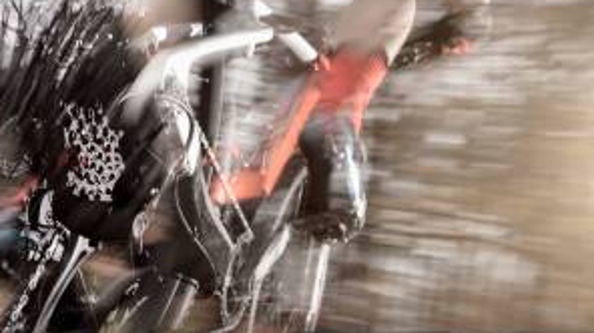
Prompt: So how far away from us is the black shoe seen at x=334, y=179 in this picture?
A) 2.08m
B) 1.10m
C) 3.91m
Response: A) 2.08m

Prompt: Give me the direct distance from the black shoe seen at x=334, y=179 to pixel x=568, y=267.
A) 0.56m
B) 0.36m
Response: B) 0.36m

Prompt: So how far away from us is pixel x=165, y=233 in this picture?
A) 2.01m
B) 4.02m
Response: A) 2.01m

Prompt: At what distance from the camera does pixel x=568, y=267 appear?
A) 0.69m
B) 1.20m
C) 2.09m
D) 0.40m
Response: C) 2.09m

